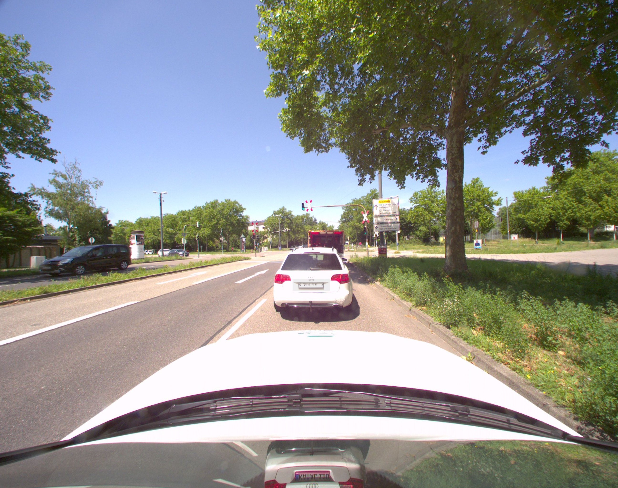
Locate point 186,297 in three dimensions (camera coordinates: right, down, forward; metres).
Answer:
(-3.68, 1.59, 6.72)

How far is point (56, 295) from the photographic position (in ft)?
24.8

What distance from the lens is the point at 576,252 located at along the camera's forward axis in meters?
18.2

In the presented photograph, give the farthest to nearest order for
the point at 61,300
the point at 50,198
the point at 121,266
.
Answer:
the point at 50,198 → the point at 121,266 → the point at 61,300

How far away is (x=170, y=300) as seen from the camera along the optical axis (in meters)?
6.59

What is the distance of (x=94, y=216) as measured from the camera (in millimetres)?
31345

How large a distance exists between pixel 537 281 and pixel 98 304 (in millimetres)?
11693

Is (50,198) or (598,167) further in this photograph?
(598,167)

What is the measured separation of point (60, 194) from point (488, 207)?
232ft

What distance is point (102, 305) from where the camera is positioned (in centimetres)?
612

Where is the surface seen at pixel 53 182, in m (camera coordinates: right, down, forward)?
(-33.25, -7.65, 29.60)

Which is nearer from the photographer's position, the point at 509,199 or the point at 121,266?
the point at 121,266

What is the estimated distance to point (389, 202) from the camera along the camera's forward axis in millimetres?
18228

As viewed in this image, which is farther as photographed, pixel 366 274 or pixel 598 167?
pixel 598 167

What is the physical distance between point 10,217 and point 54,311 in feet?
86.2

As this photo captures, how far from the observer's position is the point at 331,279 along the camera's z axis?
14.7 ft

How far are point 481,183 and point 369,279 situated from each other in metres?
52.8

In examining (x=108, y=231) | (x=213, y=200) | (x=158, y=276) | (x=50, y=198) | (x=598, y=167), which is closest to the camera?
(x=158, y=276)

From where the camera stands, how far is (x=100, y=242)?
35.7 metres

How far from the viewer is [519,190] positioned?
48.5 m

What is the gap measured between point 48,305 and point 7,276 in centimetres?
1191

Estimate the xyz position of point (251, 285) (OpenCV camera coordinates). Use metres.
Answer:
(-2.30, 1.57, 8.62)

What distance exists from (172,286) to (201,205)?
73143 mm
